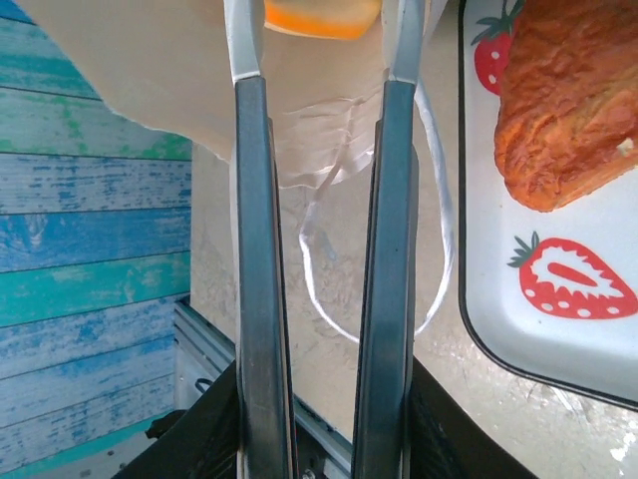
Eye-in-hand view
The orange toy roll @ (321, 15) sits 14 cm from the camera.
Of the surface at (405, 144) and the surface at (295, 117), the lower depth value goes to the surface at (405, 144).
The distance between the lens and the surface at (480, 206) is 25 cm.
